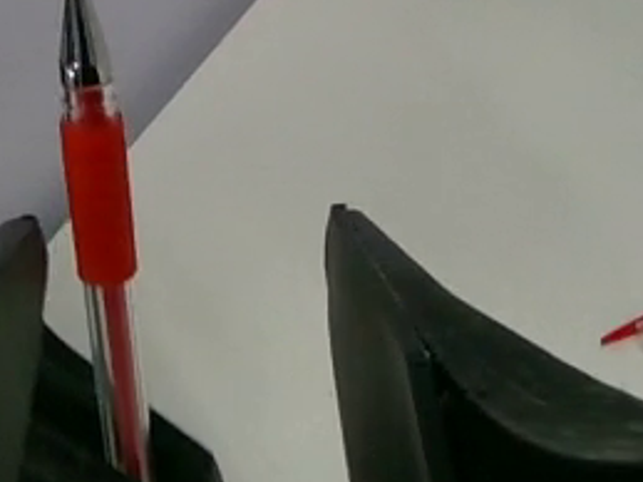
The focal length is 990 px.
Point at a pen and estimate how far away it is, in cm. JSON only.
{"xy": [90, 125], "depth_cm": 15.6}
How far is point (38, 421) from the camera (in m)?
0.183
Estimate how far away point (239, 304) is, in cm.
51.2
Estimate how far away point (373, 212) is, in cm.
48.3
